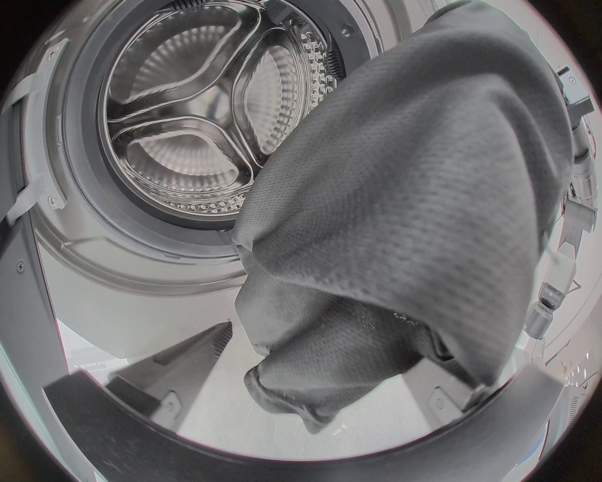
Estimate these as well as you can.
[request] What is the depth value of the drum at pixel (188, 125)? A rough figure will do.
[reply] Around 0.26 metres.
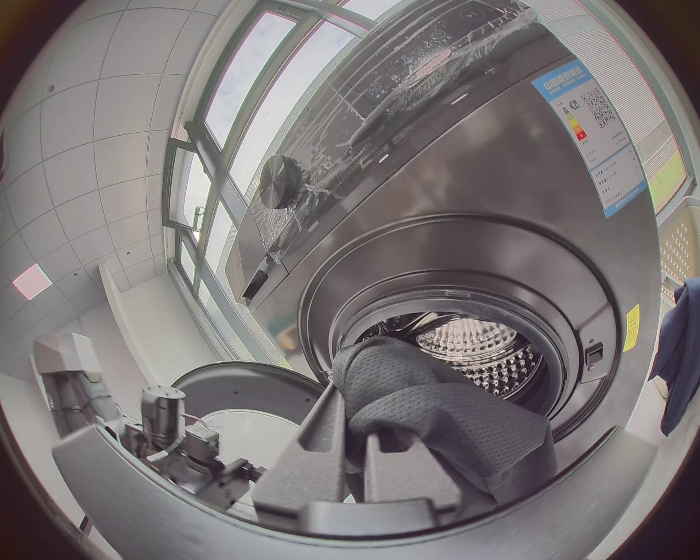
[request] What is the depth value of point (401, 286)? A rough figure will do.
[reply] Around 0.19 metres.
